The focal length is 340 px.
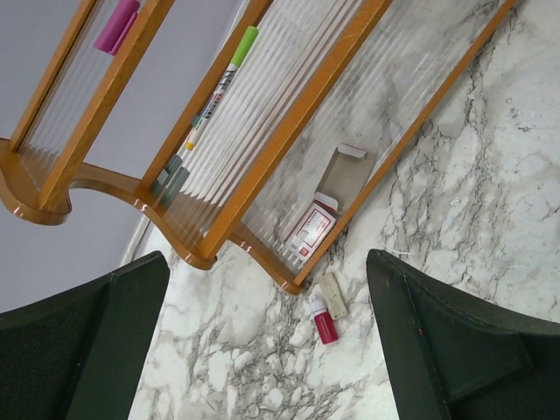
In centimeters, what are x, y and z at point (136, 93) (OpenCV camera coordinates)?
(-23.4, -19.3, 54.2)

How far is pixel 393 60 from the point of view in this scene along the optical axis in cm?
43.6

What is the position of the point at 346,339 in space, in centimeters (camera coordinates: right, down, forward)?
(7.6, 14.8, 40.6)

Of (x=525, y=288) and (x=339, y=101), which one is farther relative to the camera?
(x=339, y=101)

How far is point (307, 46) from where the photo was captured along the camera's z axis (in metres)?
0.324

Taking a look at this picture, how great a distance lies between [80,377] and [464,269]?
1.196ft

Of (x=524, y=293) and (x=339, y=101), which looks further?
(x=339, y=101)

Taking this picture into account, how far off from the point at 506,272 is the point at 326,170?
22.5 cm

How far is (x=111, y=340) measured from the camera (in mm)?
99

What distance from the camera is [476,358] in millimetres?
67

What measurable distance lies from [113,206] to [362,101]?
44.3 cm

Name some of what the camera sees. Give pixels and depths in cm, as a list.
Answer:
- red-and-white carton (312, 231): 42.9 cm
- tiny red cylinder (324, 326): 40.3 cm
- small pale block (332, 293): 41.3 cm

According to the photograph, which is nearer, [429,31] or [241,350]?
[429,31]

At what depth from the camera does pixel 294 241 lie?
0.438 meters

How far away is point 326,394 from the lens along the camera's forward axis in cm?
40.8

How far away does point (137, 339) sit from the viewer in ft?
0.383

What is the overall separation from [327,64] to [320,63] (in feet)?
0.073

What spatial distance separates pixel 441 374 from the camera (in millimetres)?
82
